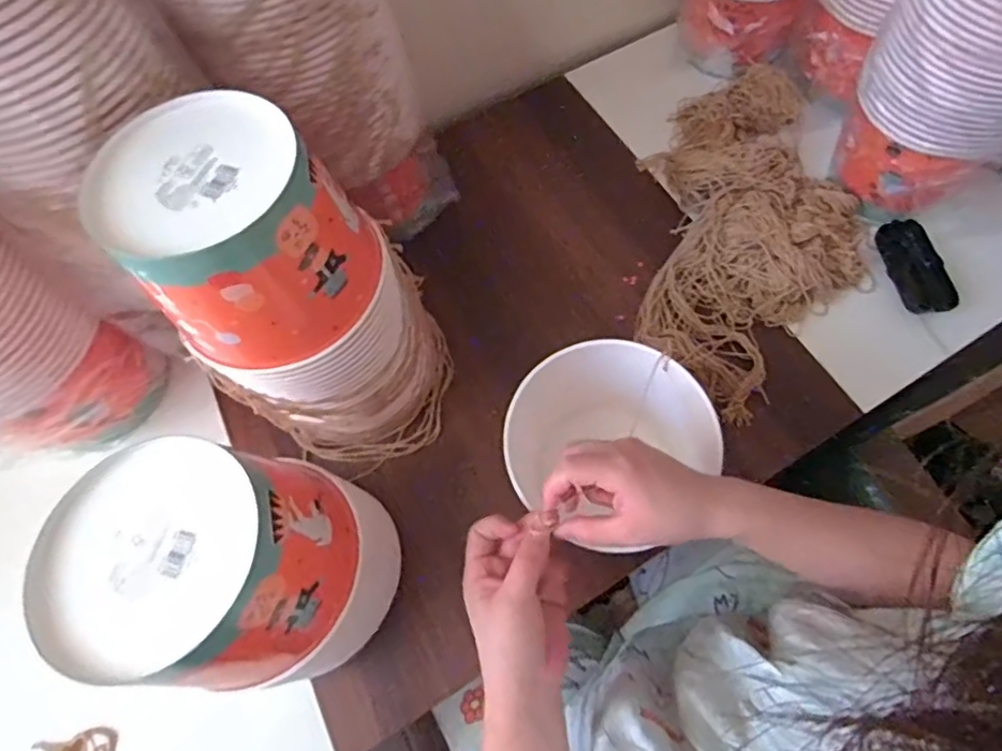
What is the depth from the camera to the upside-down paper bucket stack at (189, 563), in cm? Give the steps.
Edges: (26, 563), (403, 563)
Physical size parallel to the image plane: about 28.0 cm
Apparent size = 403 - 26 = 377 px
Focal length: about 600 px
Distance from the camera = focal length * physical size / apparent size = 600 * 28.0 / 377 = 44.6 cm
